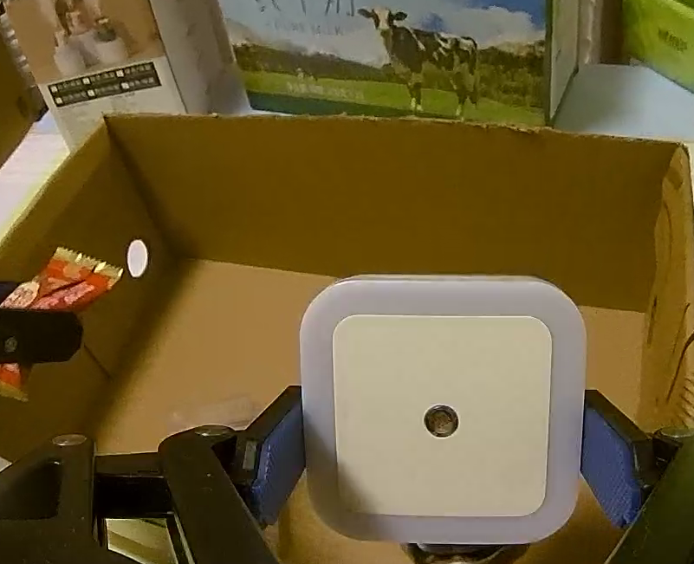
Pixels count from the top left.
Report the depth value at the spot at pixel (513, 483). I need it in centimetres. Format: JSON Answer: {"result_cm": 12.6}
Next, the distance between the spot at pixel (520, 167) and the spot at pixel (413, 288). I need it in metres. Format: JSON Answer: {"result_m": 0.198}
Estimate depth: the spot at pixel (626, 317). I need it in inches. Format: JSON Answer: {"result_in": 14.1}
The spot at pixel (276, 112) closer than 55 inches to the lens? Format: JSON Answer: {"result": true}
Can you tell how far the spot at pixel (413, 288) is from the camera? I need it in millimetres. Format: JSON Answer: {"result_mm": 129}
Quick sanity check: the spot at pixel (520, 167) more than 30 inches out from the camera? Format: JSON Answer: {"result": false}
